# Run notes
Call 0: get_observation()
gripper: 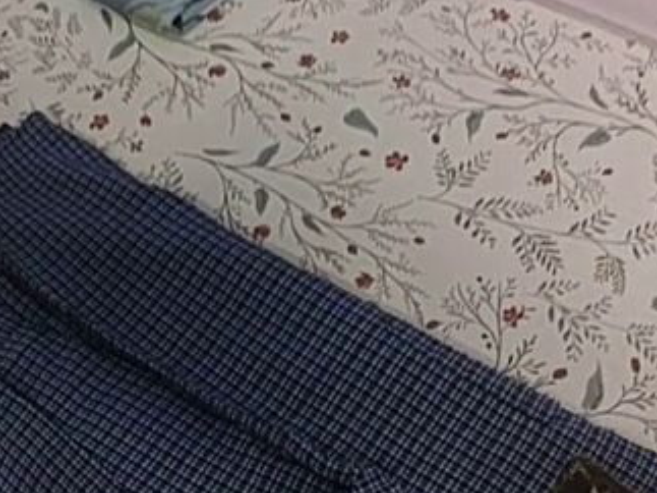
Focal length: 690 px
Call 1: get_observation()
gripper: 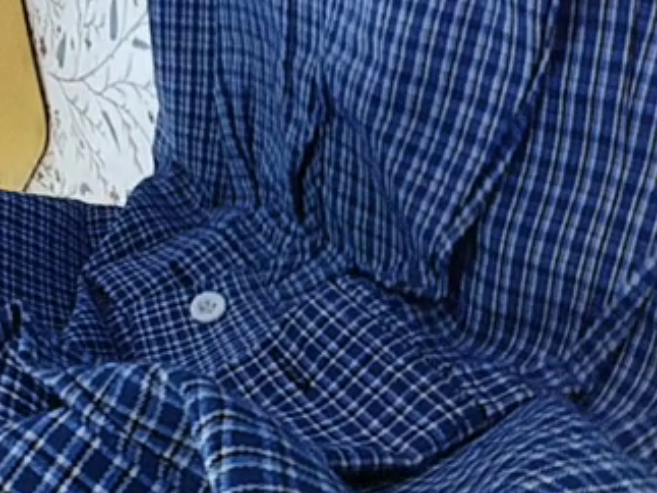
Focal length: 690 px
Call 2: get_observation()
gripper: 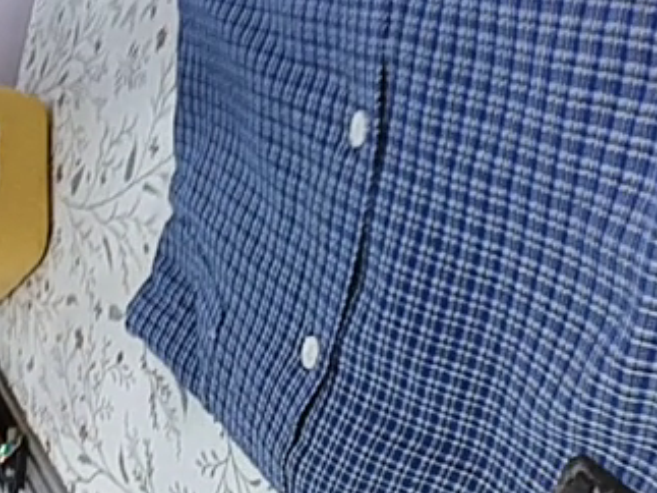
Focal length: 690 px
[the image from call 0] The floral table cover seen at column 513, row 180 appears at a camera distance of 48.1 centimeters.
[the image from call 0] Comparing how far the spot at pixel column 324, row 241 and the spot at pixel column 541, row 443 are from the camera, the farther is the spot at pixel column 324, row 241.
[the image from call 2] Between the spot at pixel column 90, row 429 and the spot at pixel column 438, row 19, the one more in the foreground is the spot at pixel column 438, row 19.
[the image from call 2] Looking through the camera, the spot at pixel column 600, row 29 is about 16.7 centimeters away.
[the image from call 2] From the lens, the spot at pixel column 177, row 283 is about 37.2 centimeters away.
